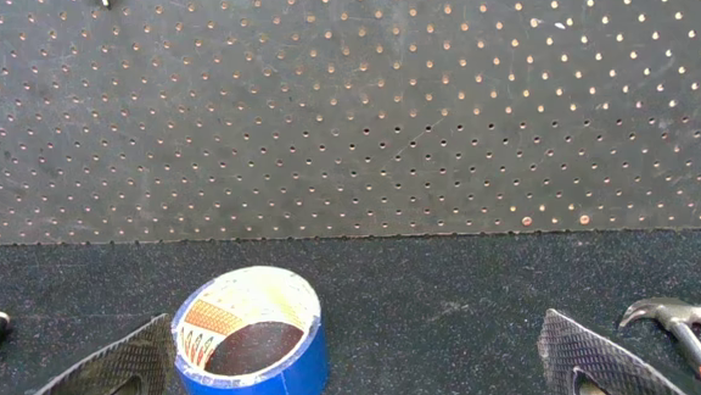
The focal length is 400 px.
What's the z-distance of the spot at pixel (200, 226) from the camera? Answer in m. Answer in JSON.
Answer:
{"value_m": 0.387}
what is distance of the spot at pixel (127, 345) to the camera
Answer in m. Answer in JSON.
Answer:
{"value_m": 0.080}
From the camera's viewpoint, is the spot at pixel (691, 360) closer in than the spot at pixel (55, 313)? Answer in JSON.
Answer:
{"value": true}
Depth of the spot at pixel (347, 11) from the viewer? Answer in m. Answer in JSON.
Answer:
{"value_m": 0.291}
